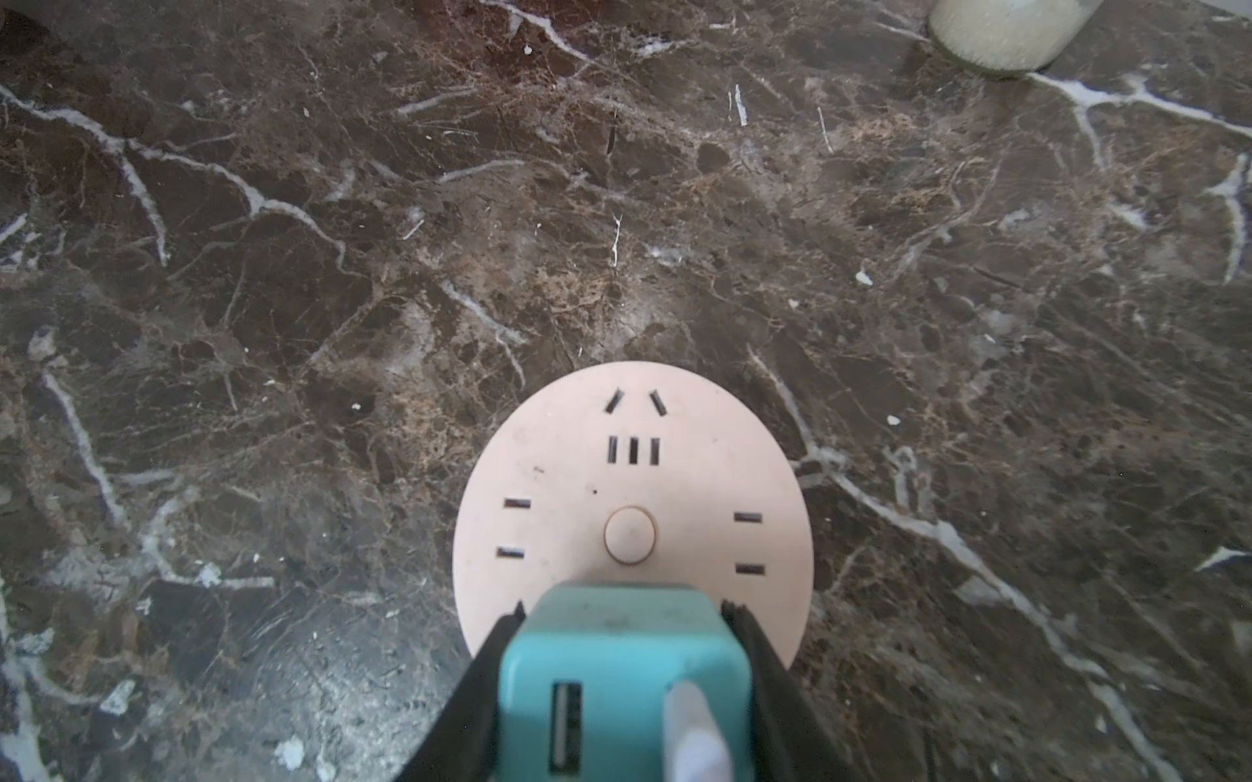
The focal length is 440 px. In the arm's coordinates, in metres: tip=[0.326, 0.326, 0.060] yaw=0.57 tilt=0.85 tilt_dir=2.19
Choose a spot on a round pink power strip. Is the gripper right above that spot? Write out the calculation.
Round pink power strip: pixel (632, 479)
Spot straight below the gripper: (627, 638)
Error right in the picture: about 0.001 m
Error up in the picture: about 0.036 m
Picture right, in the arm's axes = (cos(yaw), sin(yaw)) = (cos(0.57), sin(0.57)) = (0.842, 0.540)
Picture up, in the arm's axes = (-sin(yaw), cos(yaw)) = (-0.540, 0.842)
Move = error right * picture right + error up * picture up = 0.001 * (0.842, 0.540) + 0.036 * (-0.540, 0.842) = (-0.019, 0.031) m
Target = tip + move = (0.326, 0.326) + (-0.019, 0.031) = (0.307, 0.357) m
Length of the move = sqrt((-0.019)^2 + 0.031^2) = 0.036 m
Lined up (within 0.02 m)? 0.036 >= 0.02, so no
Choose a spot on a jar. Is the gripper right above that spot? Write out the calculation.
Jar: pixel (1001, 36)
Spot straight below the gripper: (627, 638)
Error right in the picture: about 0.170 m
Error up in the picture: about 0.231 m
Picture right, in the arm's axes = (cos(yaw), sin(yaw)) = (cos(0.57), sin(0.57)) = (0.842, 0.540)
Picture up, in the arm's axes = (-sin(yaw), cos(yaw)) = (-0.540, 0.842)
Move = error right * picture right + error up * picture up = 0.170 * (0.842, 0.540) + 0.231 * (-0.540, 0.842) = (0.018, 0.286) m
Target = tip + move = (0.326, 0.326) + (0.018, 0.286) = (0.344, 0.612) m
Length of the move = sqrt(0.018^2 + 0.286^2) = 0.287 m
Lined up (within 0.02 m)? 0.287 >= 0.02, so no
